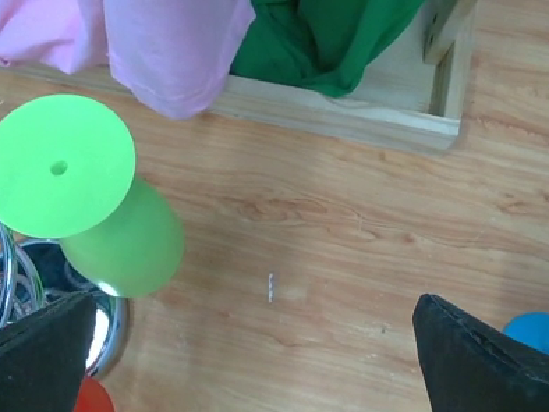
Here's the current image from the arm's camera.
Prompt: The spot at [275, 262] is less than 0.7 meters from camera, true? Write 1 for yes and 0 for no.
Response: 1

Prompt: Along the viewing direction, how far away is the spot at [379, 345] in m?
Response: 0.476

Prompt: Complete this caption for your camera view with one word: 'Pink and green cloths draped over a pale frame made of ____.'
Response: Wood

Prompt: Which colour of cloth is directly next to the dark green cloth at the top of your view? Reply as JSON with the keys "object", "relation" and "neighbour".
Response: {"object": "pink cloth", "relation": "next to", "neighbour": "dark green cloth"}

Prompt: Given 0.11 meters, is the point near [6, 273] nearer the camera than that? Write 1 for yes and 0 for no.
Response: 0

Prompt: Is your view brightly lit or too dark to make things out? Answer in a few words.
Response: Brightly lit

